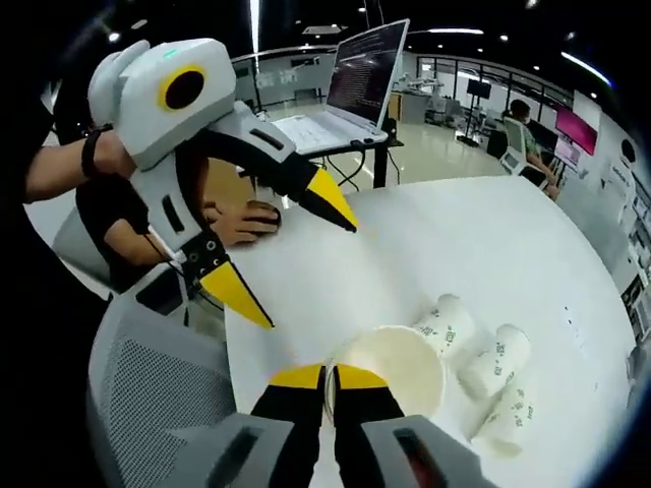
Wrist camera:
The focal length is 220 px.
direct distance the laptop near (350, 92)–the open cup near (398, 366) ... 19.9 inches.
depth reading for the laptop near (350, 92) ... 14.3 inches.
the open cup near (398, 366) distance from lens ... 4.4 inches.
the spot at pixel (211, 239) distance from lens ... 4.2 inches.
